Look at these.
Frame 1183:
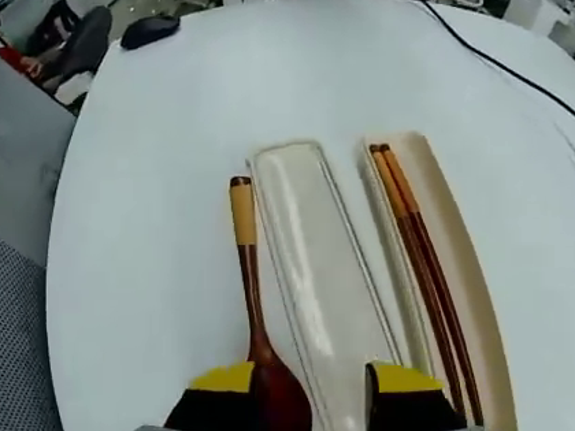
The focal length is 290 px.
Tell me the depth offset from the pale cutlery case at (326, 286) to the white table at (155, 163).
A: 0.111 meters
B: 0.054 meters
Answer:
B
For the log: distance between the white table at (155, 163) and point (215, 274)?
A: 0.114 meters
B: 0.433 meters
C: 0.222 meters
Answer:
A
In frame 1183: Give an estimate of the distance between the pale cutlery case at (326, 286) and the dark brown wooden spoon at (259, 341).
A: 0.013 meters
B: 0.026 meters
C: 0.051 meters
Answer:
C
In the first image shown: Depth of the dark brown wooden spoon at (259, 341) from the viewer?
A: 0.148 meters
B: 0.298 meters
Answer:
A
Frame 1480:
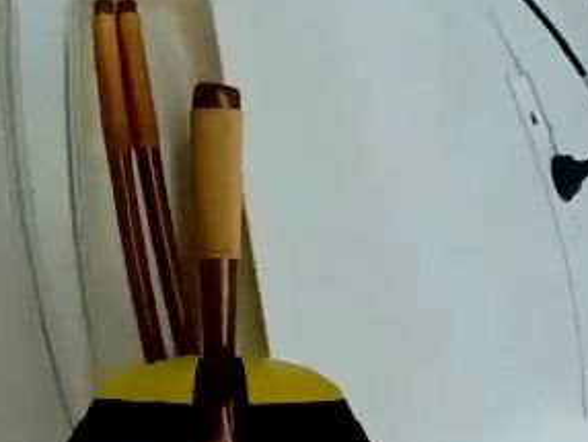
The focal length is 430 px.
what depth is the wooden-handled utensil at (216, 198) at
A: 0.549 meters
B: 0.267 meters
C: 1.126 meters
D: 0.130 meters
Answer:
D
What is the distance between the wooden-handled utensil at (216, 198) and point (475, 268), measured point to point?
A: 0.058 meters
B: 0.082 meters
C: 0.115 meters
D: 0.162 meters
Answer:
D
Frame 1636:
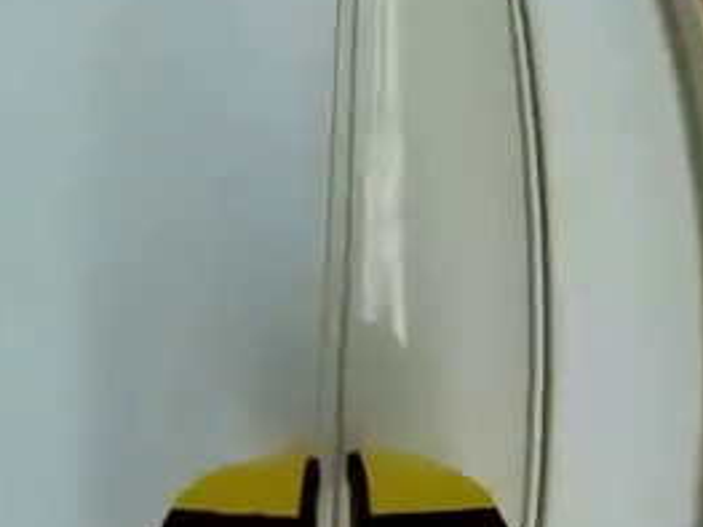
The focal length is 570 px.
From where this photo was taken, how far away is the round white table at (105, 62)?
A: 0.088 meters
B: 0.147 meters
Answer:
B
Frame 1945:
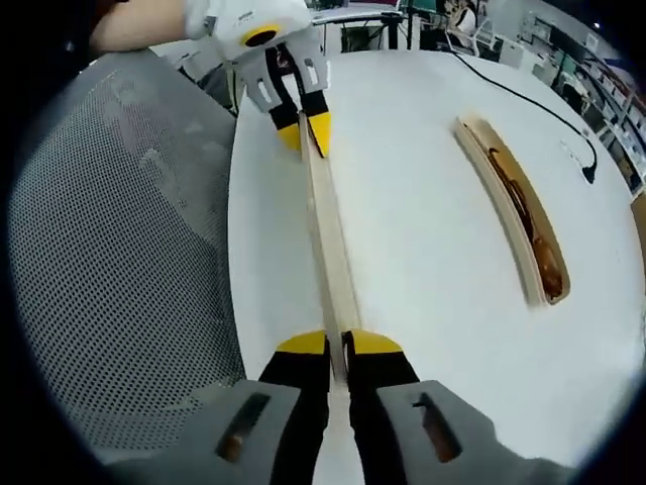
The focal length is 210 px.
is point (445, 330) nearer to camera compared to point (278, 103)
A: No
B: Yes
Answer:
B
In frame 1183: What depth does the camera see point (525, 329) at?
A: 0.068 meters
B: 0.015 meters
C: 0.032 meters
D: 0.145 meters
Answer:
D
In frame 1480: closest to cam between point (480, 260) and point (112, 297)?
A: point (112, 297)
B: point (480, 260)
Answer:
A
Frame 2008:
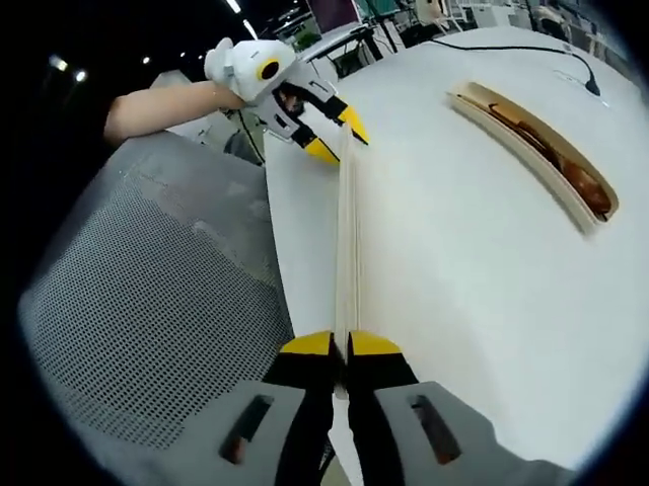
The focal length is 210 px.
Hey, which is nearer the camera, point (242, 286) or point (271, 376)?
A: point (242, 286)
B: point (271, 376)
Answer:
B
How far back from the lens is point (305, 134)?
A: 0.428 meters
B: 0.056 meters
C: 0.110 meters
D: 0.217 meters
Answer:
D
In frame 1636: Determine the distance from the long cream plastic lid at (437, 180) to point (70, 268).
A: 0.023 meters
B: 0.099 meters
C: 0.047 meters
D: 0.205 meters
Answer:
B
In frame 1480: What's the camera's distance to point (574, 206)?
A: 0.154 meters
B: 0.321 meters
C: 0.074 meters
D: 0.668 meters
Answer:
B
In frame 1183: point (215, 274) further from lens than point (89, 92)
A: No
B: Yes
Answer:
A
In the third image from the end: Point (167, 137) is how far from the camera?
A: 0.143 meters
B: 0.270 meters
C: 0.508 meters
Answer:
A
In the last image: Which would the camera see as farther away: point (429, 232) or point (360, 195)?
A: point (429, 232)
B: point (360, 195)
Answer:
B
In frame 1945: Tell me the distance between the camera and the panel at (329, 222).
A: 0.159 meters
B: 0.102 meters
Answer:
A
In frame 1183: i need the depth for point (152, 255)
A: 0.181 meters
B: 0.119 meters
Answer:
A
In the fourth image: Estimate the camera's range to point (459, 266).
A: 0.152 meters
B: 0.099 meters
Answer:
A
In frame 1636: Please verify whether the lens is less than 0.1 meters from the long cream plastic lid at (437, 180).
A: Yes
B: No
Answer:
B
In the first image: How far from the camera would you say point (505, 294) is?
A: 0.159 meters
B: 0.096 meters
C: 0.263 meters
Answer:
A
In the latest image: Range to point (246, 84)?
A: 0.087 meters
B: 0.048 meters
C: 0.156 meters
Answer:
C
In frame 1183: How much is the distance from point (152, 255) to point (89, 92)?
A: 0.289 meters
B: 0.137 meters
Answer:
A
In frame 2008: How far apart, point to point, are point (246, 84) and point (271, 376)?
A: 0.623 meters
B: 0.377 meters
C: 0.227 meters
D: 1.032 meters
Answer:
C
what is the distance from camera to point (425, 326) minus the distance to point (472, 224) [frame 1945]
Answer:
-0.029 meters
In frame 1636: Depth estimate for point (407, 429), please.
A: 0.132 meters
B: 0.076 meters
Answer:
A
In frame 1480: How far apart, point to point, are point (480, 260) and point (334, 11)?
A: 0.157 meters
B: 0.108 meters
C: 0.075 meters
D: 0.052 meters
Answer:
A
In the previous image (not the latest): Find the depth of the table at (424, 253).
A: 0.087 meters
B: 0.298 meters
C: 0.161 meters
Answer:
C
